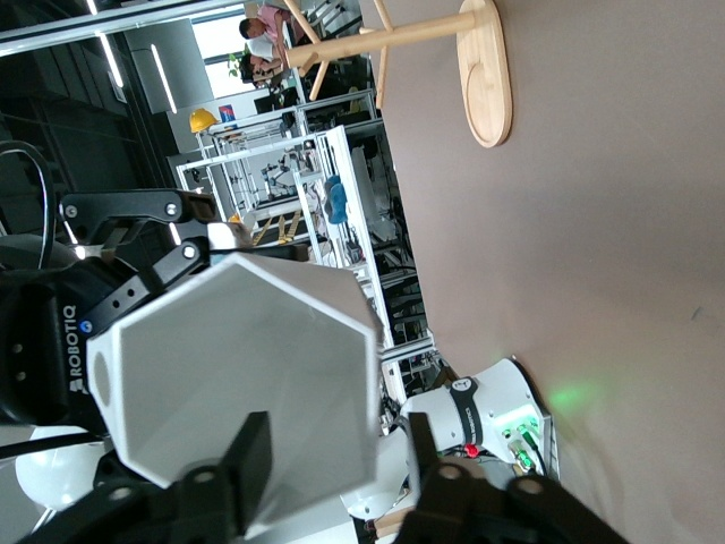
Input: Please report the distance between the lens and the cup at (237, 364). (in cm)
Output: ~17.0 centimetres.
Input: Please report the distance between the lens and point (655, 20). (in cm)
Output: ~39.2 centimetres.
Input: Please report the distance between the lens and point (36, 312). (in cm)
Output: ~21.7 centimetres.
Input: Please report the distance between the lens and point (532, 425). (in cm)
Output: ~86.6 centimetres.
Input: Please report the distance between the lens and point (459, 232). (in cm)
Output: ~106.4 centimetres.
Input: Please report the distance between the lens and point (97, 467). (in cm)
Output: ~23.3 centimetres.
